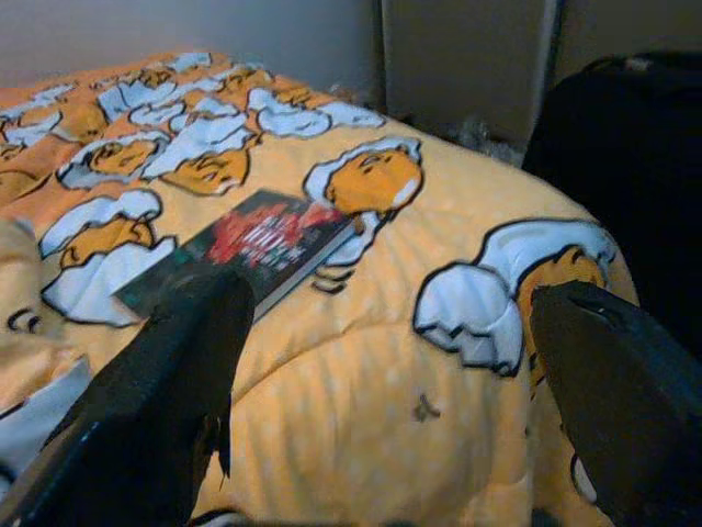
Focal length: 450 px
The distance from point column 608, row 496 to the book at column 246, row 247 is 376mm.
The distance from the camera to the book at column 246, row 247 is 416mm.
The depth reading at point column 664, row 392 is 62mm.
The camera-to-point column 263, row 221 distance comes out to 445mm.
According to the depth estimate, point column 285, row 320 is 351mm from the camera.
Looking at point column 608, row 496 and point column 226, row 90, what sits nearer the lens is point column 608, row 496.
